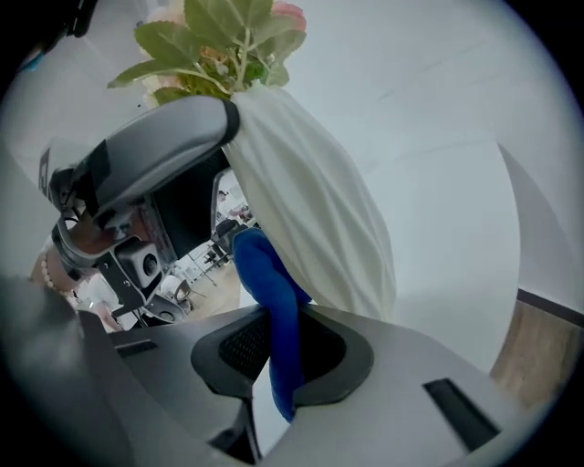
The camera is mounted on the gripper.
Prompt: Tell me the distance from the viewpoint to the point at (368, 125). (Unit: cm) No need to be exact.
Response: It's roughly 60 cm from the lens.

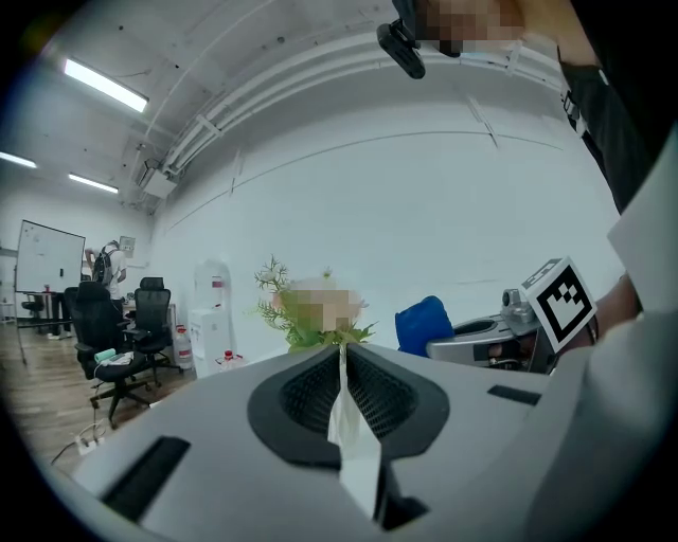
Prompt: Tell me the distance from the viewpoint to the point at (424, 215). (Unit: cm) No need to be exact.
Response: It's roughly 88 cm from the lens.

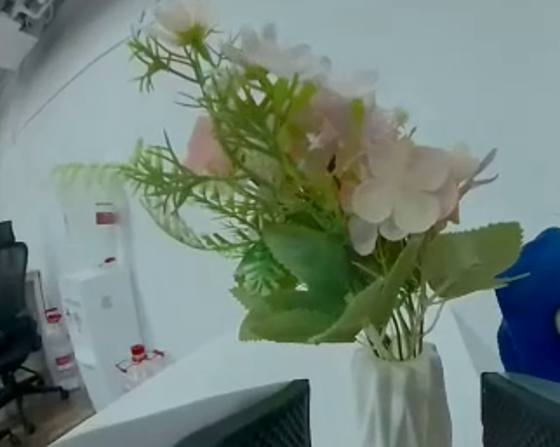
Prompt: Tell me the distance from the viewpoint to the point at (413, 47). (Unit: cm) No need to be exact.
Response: It's roughly 77 cm from the lens.

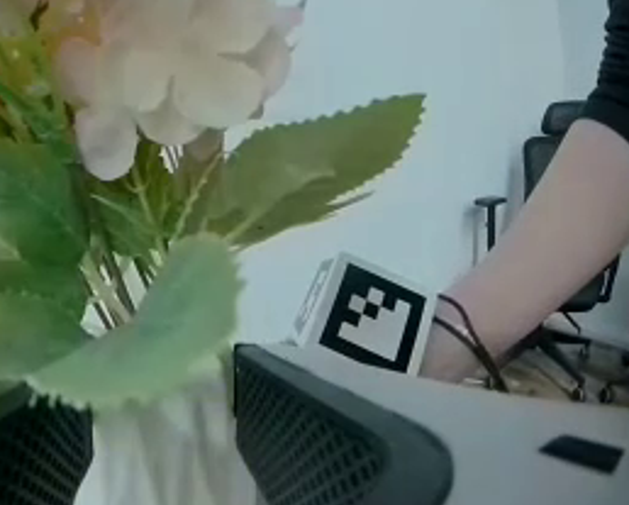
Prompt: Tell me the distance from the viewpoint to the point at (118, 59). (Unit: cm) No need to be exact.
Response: It's roughly 7 cm from the lens.

